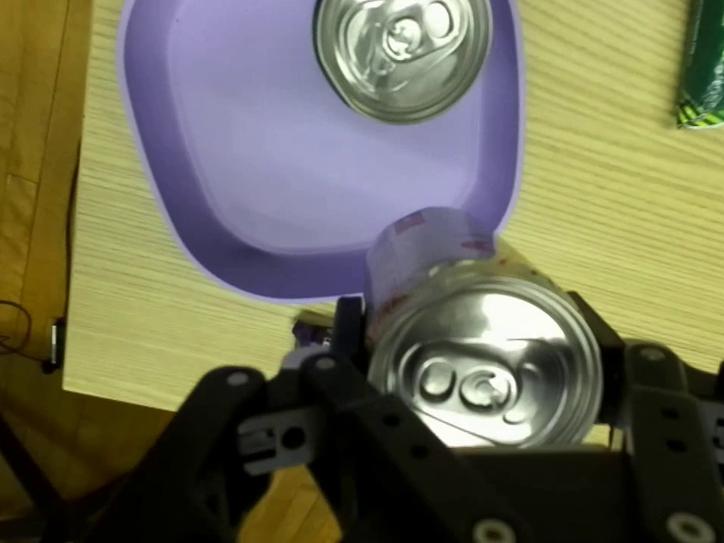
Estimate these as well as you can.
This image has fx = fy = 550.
1. What is the depth value of the point at (592, 206) (inches)? Roughly is fine. Digits only.
13
2. The silver can near (487, 369) further away than the purple plate near (321, 180)?
No.
3. Which is closer to where the photo was taken from, the point at (205, 488) or the point at (256, 216)?
point at (205, 488)
4. Would you say the point at (360, 85) is behind the point at (290, 333), depth-wise, from the camera's view?
No.
